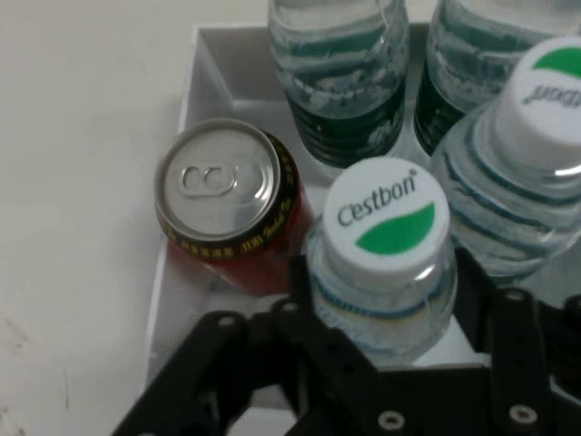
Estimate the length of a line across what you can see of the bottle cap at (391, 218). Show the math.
Real size ≈ 3.4 cm
Opposite edges: (324, 238), (446, 203)
Size in the image = √((446 − 324)² + (238 − 203)²) = 127 px
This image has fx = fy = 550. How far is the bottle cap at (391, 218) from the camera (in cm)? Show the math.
Distance from the camera = focal length × real size ÷ size in the image = 550 × 3.4 ÷ 127 = 14.7 cm
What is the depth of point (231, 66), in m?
0.32
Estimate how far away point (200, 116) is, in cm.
30.1
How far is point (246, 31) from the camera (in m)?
0.29
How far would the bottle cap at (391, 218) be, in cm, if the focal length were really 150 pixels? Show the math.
Distance from the camera = focal length × real size ÷ size in the image = 150 × 3.4 ÷ 127 = 4.0 cm
